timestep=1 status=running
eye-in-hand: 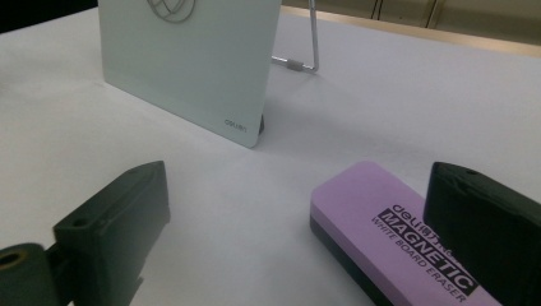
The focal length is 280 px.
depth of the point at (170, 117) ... 0.254 metres
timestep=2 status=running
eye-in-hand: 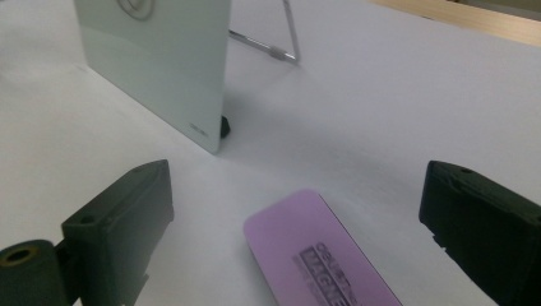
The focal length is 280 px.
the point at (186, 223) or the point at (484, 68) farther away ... the point at (484, 68)
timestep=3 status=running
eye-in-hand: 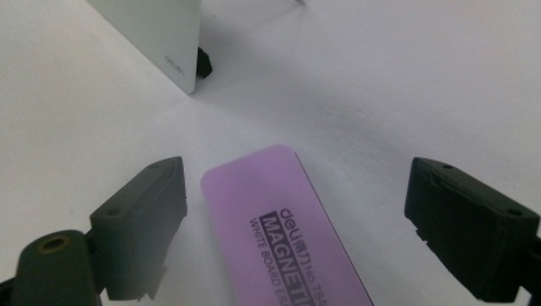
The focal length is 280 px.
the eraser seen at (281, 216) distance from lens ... 0.127 metres
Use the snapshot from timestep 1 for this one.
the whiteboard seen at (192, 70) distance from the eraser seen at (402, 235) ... 0.195 metres
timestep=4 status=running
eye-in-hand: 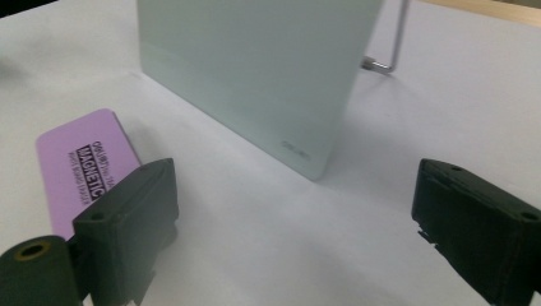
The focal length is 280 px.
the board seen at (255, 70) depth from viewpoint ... 0.178 metres
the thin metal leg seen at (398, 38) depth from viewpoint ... 0.246 metres
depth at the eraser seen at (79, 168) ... 0.160 metres
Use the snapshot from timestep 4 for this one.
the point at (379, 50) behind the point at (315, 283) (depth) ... 0.131 metres
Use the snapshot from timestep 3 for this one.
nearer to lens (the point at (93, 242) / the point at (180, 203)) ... the point at (93, 242)
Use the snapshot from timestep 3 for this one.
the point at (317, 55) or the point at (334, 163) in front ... the point at (334, 163)
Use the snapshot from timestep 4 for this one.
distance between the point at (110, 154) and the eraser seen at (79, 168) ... 0.018 metres
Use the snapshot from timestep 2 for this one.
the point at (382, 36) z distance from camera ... 0.309 metres
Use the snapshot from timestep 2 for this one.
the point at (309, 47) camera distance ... 0.304 metres
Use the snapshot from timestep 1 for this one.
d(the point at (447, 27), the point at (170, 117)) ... 1.469 metres
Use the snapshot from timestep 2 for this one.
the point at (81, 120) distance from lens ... 0.259 metres
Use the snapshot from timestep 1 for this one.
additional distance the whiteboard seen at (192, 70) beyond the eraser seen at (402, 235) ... 0.099 metres
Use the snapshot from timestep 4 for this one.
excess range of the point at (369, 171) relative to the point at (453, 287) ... 0.047 metres
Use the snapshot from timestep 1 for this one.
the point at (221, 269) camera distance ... 0.151 metres
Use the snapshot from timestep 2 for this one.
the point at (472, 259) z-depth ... 0.075 metres
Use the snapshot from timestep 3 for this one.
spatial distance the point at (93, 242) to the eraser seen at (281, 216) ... 0.078 metres
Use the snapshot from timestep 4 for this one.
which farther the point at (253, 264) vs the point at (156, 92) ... the point at (156, 92)
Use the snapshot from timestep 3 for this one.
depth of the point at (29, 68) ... 0.212 metres
